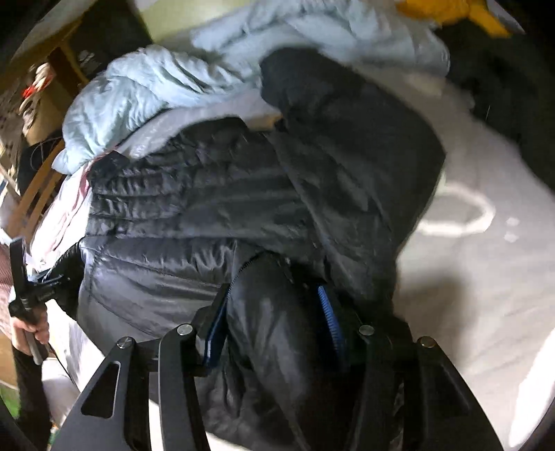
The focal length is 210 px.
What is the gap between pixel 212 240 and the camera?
0.683 feet

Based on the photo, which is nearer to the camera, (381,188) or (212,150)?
(381,188)

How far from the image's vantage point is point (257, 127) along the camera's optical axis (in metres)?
0.342

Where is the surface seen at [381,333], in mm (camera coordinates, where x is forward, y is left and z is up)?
(70, -41, -39)

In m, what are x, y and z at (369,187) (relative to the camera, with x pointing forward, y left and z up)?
(0.147, -0.069, 0.035)

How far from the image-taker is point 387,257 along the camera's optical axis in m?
0.133

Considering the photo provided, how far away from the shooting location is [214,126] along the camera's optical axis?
1.044 feet

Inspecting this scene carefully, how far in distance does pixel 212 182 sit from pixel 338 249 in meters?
0.187

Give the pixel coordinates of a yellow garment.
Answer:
(461, 15)

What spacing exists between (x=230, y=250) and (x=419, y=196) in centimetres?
17.4

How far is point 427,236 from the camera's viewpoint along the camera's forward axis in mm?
159

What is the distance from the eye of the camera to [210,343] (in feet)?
0.235

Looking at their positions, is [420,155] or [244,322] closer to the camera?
[244,322]

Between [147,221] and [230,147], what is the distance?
0.550 feet

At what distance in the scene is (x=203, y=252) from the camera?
20.0 centimetres

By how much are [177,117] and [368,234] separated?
2.134 feet

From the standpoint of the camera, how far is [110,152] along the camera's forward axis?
51.8cm

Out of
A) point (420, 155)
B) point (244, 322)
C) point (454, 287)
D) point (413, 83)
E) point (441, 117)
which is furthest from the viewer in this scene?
point (413, 83)
